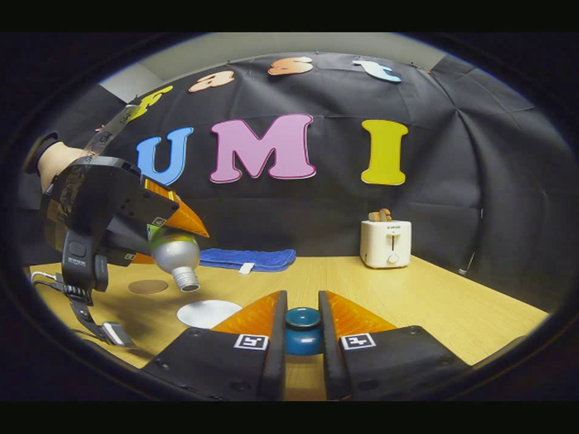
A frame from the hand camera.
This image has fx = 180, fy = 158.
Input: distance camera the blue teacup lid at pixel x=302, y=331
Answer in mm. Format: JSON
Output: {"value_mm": 88}
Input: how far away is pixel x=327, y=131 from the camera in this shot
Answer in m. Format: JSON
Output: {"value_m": 0.553}
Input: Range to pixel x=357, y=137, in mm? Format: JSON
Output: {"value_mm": 545}
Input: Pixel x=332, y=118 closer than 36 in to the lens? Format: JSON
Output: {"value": true}
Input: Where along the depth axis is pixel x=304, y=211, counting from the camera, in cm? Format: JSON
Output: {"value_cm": 62.6}
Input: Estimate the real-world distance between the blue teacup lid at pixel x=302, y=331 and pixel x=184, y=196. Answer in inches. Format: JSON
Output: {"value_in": 28.8}
